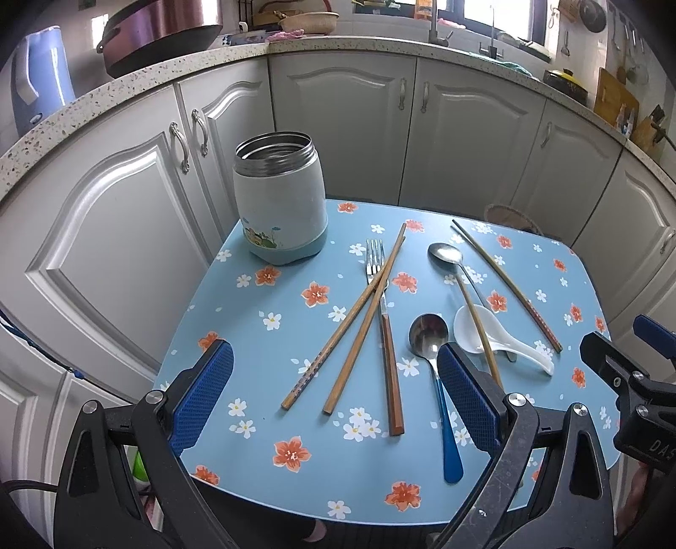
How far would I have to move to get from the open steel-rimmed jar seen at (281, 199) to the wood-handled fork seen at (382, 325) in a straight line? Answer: roughly 0.155 m
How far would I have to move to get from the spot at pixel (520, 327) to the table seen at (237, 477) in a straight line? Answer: roughly 0.325 m
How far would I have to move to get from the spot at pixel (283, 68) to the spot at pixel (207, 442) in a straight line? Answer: roughly 0.911 m
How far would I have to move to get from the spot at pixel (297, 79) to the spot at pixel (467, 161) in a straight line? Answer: roughly 0.630 m
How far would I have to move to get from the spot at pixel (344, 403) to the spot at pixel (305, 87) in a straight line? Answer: roughly 0.847 m
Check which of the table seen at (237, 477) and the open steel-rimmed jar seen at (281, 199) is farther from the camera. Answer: the open steel-rimmed jar
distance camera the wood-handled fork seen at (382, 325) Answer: roughly 0.244 m
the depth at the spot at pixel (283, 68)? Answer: roughly 0.612 m
